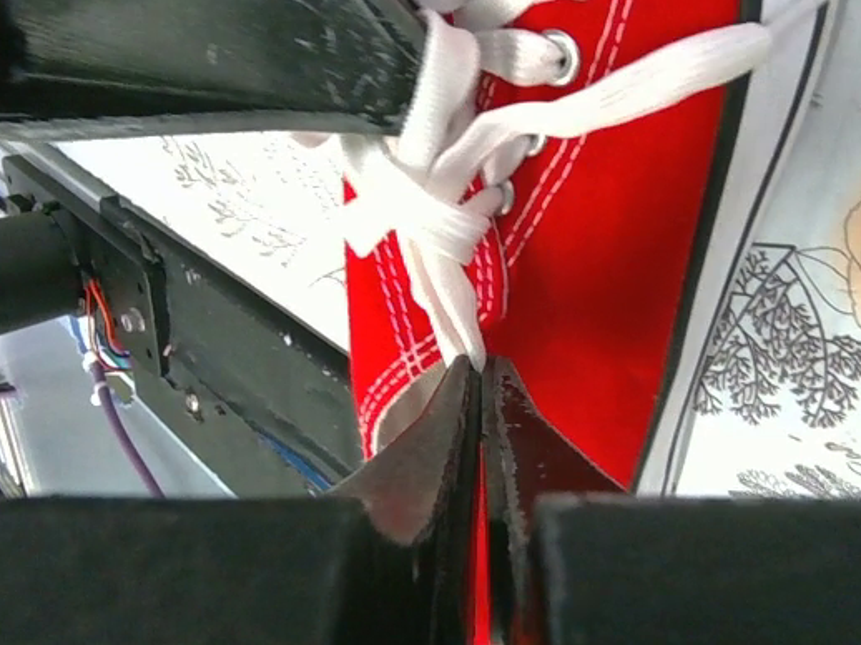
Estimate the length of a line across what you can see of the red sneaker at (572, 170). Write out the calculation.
Physical size ~ 7.5 cm
Edges: (347, 158), (760, 181)
Size in the image = sqrt((760 - 347)**2 + (181 - 158)**2) = 414 px
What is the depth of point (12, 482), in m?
0.888
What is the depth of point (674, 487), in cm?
18.5
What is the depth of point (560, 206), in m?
0.136
